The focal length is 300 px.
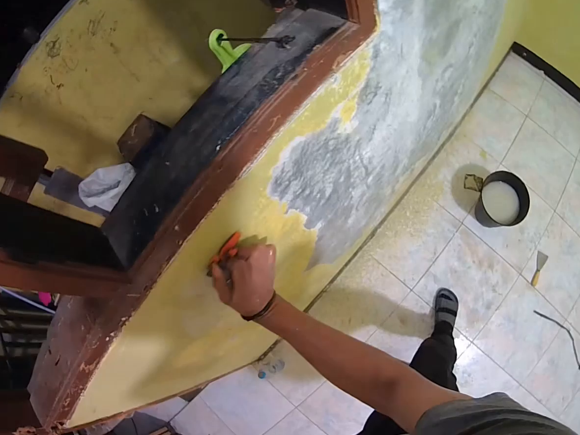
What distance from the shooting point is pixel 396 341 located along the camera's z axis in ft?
3.970

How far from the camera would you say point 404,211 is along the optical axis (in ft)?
4.324

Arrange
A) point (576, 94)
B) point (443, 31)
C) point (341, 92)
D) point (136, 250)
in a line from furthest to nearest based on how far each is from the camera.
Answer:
point (576, 94) > point (443, 31) > point (341, 92) > point (136, 250)

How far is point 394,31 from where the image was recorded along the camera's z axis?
0.353 meters

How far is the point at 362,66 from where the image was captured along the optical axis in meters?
0.362

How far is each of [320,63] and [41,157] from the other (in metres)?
1.658

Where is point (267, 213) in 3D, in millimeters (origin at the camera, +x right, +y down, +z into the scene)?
(-33, -6, 440)

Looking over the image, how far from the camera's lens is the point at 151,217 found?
0.999ft

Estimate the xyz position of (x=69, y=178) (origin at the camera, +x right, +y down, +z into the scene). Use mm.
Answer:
(-1270, -216, 1392)

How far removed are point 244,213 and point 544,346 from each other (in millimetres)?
1495

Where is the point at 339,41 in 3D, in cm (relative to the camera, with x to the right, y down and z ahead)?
(5.6, -20.4, 30.4)

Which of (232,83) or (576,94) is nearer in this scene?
(232,83)

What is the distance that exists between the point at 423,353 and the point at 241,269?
1.923 ft

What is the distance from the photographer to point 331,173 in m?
0.521

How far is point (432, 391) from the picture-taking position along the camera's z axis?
27.9 centimetres

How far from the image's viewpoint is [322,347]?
39.7 cm

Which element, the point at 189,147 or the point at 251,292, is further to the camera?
the point at 251,292

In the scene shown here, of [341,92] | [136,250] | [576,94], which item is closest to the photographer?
[136,250]

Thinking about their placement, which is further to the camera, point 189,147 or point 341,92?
point 341,92

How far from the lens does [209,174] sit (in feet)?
0.988

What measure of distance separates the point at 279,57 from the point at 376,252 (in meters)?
1.143

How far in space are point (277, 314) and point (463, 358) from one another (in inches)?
44.47

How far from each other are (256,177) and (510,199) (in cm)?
109.5
